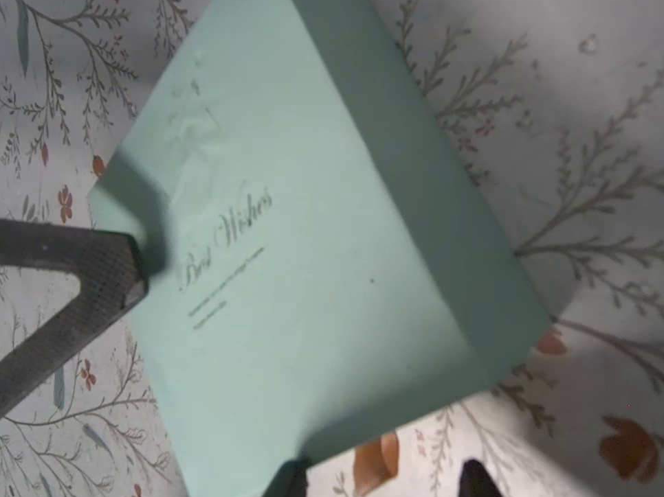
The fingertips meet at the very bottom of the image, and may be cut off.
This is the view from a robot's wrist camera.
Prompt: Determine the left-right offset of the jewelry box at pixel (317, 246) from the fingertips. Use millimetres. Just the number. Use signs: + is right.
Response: -13

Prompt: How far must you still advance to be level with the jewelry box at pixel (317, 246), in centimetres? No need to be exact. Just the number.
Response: 1

